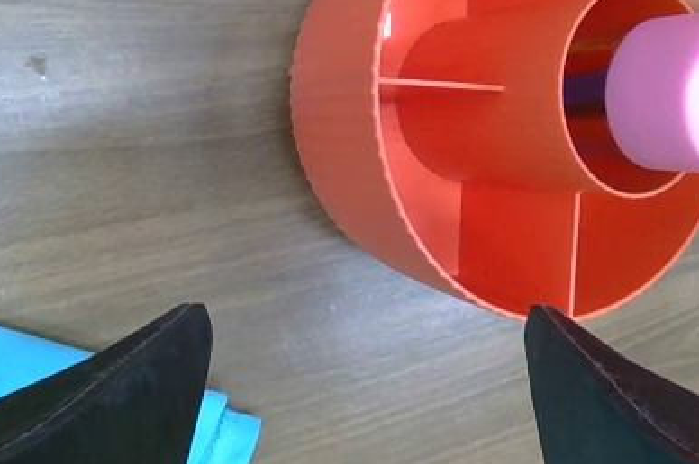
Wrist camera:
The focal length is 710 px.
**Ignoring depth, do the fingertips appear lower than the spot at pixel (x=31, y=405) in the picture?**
No.

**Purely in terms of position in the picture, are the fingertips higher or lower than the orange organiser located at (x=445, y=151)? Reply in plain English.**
In the picture, the fingertips appear lower than the orange organiser located at (x=445, y=151).

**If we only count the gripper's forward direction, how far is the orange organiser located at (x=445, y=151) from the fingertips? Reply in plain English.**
The forward distance from the fingertips along the gripper's pointing direction to the orange organiser located at (x=445, y=151) is 4 in.

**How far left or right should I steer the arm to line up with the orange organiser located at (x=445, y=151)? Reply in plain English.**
The lateral shift required before the jaws line up with the orange organiser located at (x=445, y=151) is 1 in to the right.

